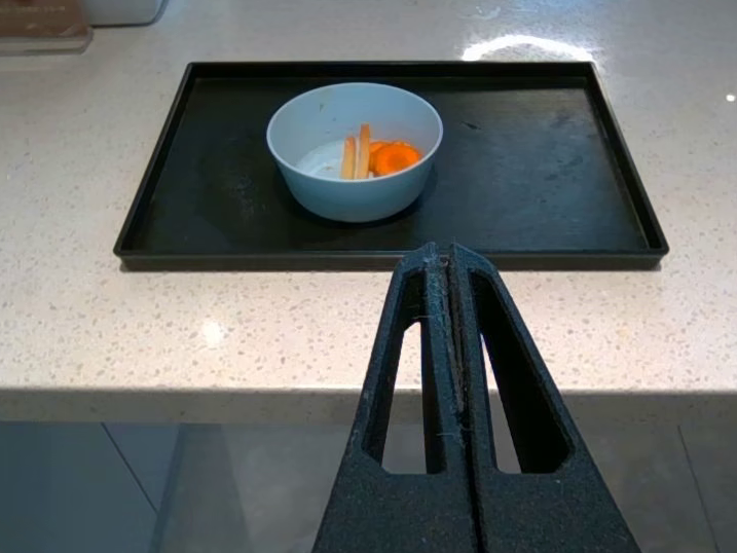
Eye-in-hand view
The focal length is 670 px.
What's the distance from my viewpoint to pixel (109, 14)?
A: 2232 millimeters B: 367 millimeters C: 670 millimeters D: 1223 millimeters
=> C
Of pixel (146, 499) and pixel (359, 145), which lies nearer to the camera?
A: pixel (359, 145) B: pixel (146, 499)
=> A
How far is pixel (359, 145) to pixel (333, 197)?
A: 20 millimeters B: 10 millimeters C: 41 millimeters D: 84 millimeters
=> D
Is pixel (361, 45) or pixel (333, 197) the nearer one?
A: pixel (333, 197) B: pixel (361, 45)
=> A
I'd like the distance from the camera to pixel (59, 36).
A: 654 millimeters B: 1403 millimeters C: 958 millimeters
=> A
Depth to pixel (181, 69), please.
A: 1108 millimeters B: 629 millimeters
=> B
